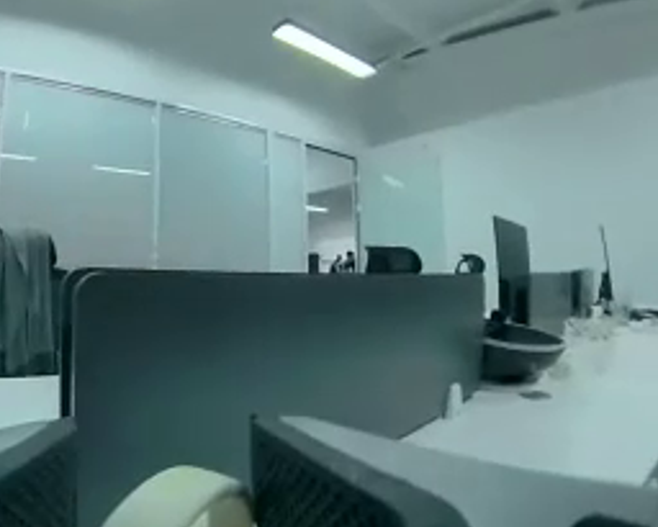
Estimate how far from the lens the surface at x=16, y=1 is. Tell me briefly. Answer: It's 173 centimeters away.
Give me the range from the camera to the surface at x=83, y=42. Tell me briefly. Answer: It's about 215 centimeters away.
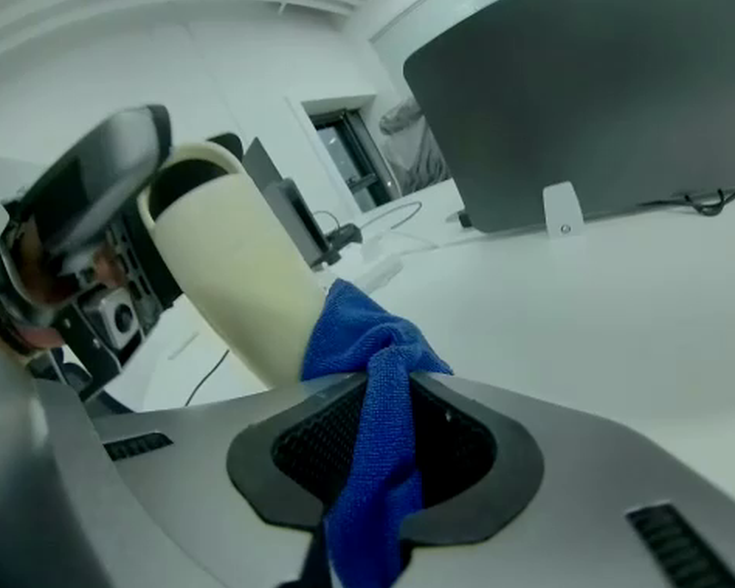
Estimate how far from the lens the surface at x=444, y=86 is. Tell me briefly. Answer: It's 18 centimeters away.
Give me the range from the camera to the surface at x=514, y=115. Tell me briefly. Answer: It's about 17 centimeters away.
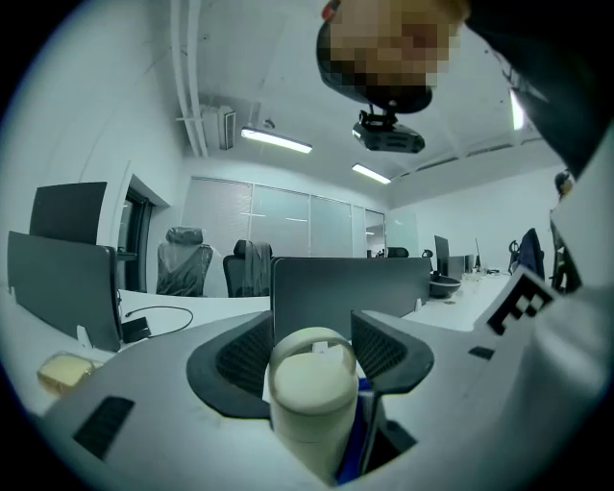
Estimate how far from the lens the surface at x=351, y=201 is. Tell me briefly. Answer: It's 348 centimeters away.
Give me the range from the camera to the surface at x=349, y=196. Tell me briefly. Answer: It's about 347 centimeters away.
